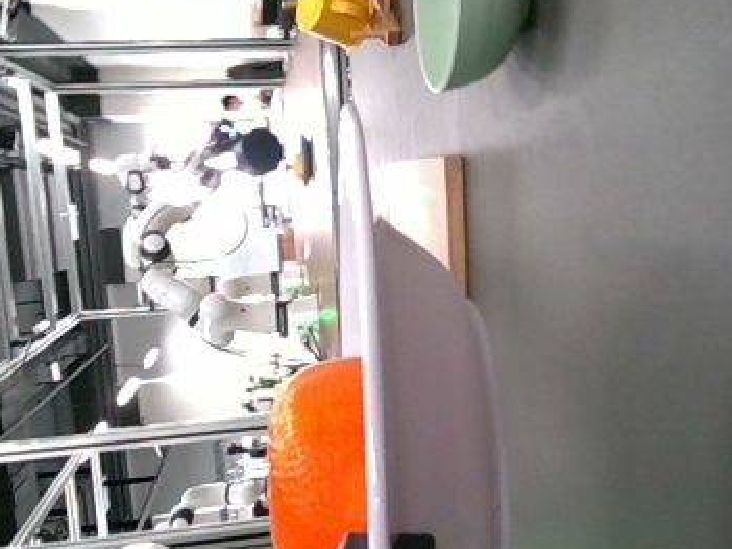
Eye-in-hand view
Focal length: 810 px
1. What distance separates the point at (443, 234) from the point at (676, 222), in cm?
Straight line: 40.1 cm.
2. How much farther than the point at (274, 460) is the point at (676, 222) from the camera, in cm?
Something like 11.9 cm.
3. Which of these is closer to the viewer: the point at (530, 491) or the point at (443, 234)?
That would be the point at (530, 491).
4. Please report the distance between the lens and the point at (655, 5). Use cm.
Maybe 35.7 cm.
